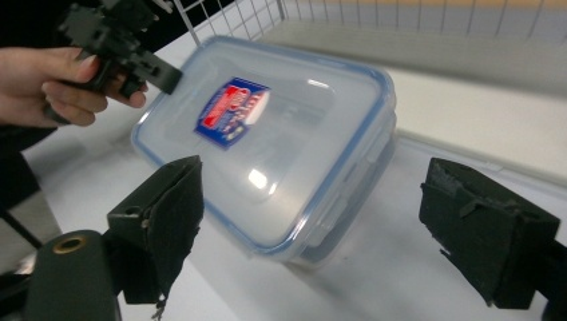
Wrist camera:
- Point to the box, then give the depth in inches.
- x=268, y=141, 8 in
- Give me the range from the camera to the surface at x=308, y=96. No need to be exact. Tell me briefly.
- In camera coordinates, the surface at x=308, y=96 has a depth of 8 in.
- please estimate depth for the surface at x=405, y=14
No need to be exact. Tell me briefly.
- The range from the camera to the surface at x=405, y=14 is 15 in.
